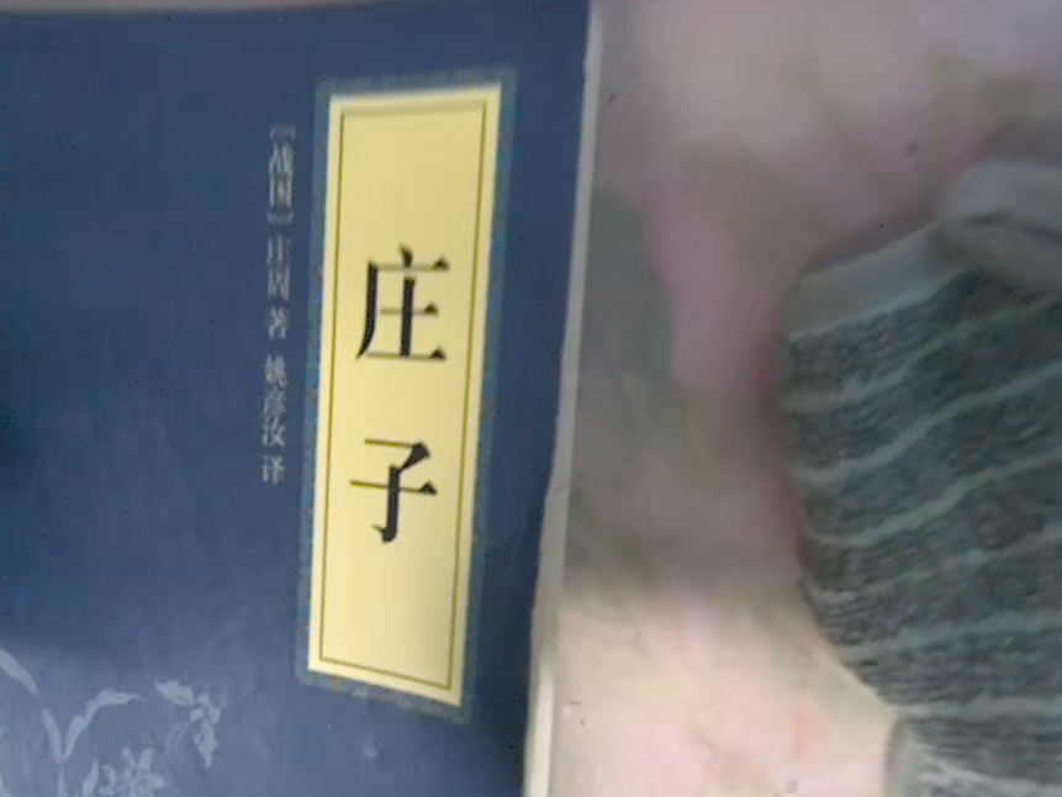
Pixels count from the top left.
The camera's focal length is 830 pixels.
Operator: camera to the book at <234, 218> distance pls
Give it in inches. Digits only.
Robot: 5.7
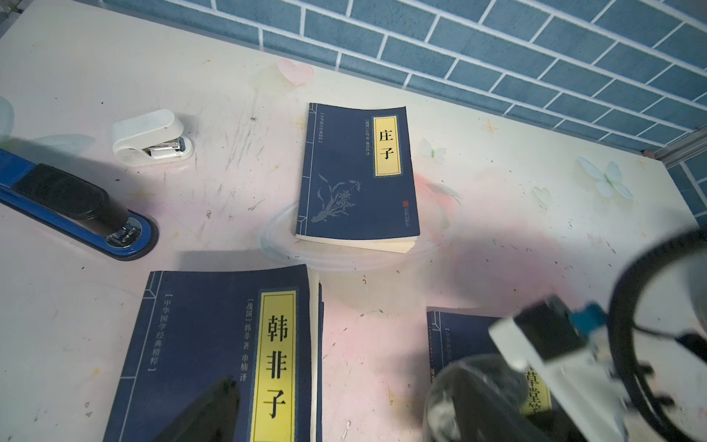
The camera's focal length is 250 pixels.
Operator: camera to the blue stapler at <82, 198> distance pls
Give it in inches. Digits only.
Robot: 6.9
